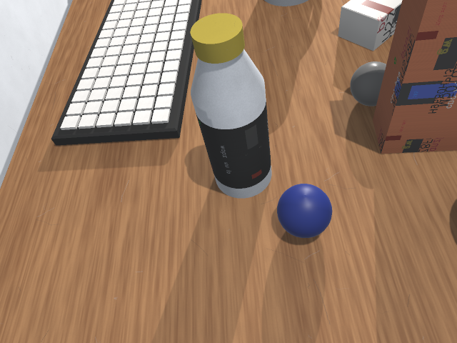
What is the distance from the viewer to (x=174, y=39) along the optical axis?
1.417 feet

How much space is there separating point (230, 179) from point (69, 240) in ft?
0.48

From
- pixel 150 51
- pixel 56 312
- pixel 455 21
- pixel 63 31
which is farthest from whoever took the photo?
pixel 63 31

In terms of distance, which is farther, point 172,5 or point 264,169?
point 172,5

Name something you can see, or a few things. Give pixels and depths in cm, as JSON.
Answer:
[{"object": "ball", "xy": [304, 211], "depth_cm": 25.1}]

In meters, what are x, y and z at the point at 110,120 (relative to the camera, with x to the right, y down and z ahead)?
(-0.117, -0.051, 0.363)

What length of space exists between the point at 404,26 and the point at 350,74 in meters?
0.14

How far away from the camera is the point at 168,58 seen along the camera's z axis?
41.0cm

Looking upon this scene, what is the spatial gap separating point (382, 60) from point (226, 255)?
0.27m

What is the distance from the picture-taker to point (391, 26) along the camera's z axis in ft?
1.28

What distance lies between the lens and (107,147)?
36.5 cm

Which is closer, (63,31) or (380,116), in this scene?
(380,116)

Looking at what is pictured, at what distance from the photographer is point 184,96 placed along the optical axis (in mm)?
383

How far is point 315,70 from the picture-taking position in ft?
1.28

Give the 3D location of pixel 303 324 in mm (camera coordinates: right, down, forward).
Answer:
(50, 101, 243)

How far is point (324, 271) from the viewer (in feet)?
0.86

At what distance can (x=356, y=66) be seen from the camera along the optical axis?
1.259 feet

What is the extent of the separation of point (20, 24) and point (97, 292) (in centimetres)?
39.0
